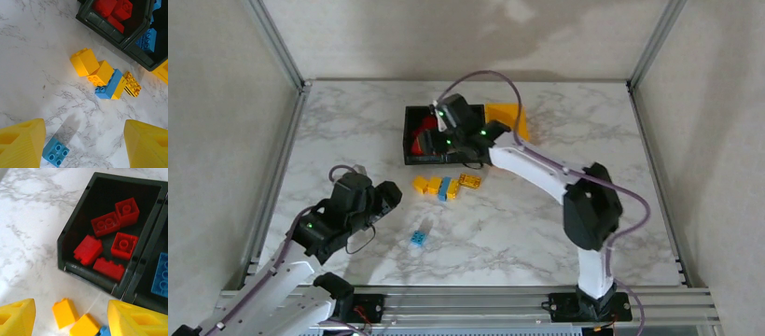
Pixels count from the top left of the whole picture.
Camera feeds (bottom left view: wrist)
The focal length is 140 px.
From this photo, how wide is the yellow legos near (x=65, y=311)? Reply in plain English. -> Width-wise, the yellow legos near (x=65, y=311) comes in at 1.6in.
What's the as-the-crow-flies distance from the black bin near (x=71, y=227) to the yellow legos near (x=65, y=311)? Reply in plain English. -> Measured point to point, the black bin near (x=71, y=227) and the yellow legos near (x=65, y=311) are 5.5in apart.
